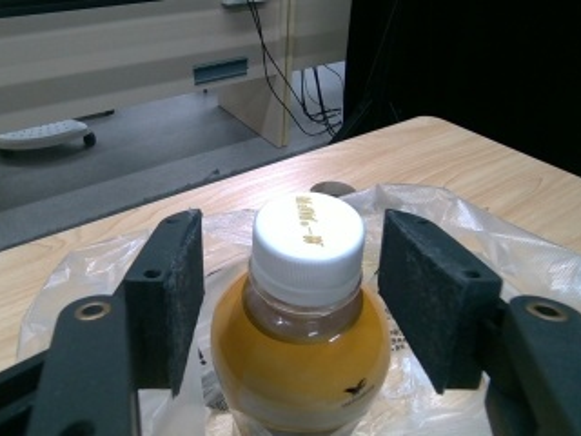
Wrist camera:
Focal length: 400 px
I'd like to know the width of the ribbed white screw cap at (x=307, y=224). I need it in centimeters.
2.7 centimeters
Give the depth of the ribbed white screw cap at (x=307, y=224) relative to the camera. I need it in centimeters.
10.2 centimeters
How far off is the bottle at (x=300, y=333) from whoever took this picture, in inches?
4.2 inches
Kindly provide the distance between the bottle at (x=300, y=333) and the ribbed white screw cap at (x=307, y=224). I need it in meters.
0.030 meters
